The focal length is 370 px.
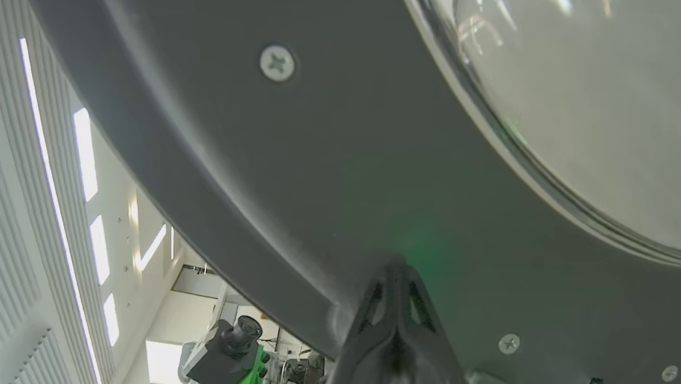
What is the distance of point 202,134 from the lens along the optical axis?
108 millimetres

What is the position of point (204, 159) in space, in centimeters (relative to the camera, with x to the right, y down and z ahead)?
(-3.8, -0.9, 10.9)

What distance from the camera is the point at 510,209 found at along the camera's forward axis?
11.0 centimetres

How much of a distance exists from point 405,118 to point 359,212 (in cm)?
3.0

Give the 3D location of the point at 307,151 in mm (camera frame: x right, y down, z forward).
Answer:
(-9, -11, 107)

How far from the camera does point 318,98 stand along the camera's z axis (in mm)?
105

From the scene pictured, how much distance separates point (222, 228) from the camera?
11.2 cm

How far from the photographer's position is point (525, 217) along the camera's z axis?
0.364ft

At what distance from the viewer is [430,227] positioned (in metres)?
0.109

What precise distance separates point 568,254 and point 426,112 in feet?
0.221

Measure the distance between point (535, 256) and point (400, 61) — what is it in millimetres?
73

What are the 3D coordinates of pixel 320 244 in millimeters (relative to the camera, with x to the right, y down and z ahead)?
(-6, 16, 112)

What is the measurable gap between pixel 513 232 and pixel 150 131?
0.362 ft

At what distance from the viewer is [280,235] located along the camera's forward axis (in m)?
0.112

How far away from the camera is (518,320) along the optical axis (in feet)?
0.375

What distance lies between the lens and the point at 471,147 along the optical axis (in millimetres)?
108

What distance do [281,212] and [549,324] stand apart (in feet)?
0.324
